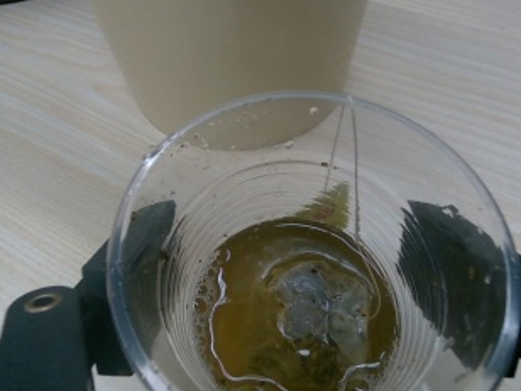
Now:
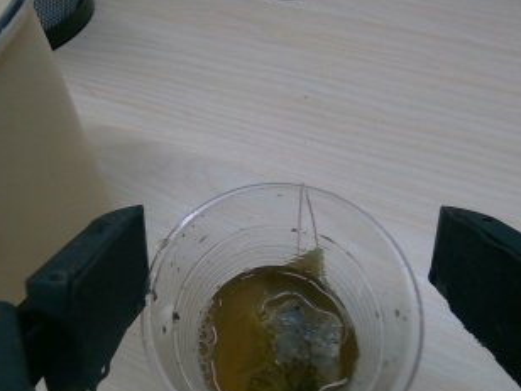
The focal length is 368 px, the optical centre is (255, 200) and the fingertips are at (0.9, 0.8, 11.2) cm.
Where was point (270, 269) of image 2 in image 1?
[288, 222]
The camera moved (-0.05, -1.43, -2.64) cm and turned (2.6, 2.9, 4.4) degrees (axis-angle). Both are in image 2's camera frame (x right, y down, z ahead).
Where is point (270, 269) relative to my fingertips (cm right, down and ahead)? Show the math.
In image 1: (288, 222)
Lens distortion: small
With the camera's turn undone = (288, 222) rotated by (-2.6, -2.9, -4.4) degrees = (272, 237)
Shift in y = 237 − 269 = -32 px
Pixels from centre = 237 − 200 = 37 px
Depth = (focal length × move down − pixels from centre × move ahead) ÷ shift = (368 × (-1.43) − 37 × (-2.64)) ÷ (-32) = (-526.24 − (-97.68)) ÷ (-32) = -428.56 ÷ (-32) = 13.4 cm
Right of the camera = (x − centre x) × depth ÷ focal length = (270 − 255) × 13.4 ÷ 368 = 0.5 cm
Down from the camera = (y − centre y) × depth ÷ focal length = (269 − 200) × 13.4 ÷ 368 = 2.5 cm
From the fingertips = (right, down, depth) − fingertips = (0.5, 2.5, 13.4) − (0.9, 0.8, 11.2) = (-0.4, 1.7, 2.2) cm
Between the fingers? no
